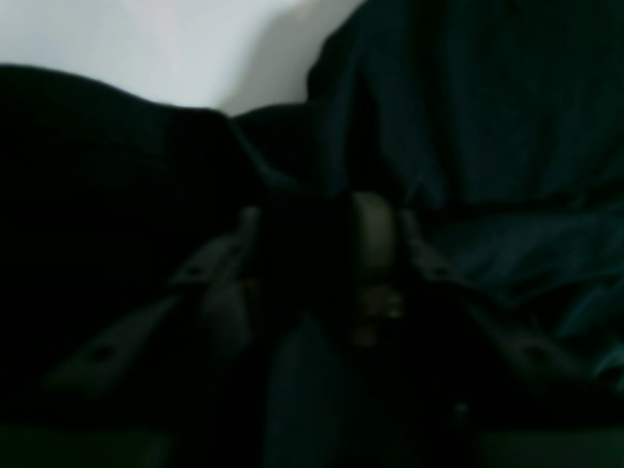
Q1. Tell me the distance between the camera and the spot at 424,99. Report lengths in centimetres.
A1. 12.8

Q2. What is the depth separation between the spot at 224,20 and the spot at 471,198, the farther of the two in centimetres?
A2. 2.1

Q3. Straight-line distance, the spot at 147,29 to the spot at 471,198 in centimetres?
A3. 12.4

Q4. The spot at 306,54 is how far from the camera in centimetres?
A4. 12.1

